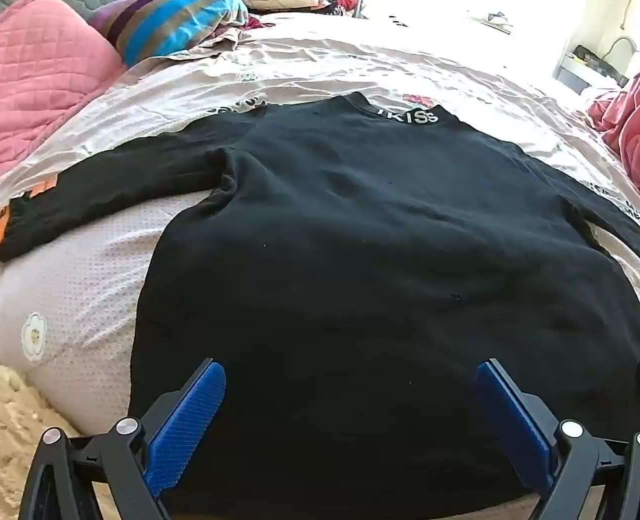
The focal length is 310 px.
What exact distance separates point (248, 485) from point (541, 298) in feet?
0.751

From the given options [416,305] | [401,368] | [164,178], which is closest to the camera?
[401,368]

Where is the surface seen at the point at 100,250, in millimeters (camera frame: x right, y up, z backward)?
(-175, 10, -200)

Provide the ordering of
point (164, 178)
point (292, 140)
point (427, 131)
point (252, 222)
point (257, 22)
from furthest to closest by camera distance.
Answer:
point (257, 22)
point (427, 131)
point (292, 140)
point (164, 178)
point (252, 222)

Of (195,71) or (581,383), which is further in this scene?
(195,71)

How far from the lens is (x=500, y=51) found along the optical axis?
2.026m

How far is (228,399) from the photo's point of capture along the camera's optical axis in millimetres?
141

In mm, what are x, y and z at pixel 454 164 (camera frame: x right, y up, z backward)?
(152, 113, -321)

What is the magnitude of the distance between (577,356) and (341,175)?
24.8 centimetres

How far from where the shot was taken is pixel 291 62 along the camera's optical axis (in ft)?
1.792

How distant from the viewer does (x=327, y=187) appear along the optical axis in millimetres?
259

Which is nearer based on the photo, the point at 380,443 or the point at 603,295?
the point at 380,443

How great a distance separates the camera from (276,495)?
122mm

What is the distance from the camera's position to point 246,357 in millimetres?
150

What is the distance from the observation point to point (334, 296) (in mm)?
173

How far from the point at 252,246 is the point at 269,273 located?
22 millimetres

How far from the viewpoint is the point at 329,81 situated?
1.469ft

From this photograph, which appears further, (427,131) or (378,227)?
(427,131)

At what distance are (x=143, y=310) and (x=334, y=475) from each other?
5.33 inches

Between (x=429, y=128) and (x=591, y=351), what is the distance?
0.335 m

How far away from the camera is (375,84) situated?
48.5 cm

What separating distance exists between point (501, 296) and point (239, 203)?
0.196 m

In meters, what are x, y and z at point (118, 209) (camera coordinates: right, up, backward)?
(-0.180, 0.047, -0.230)
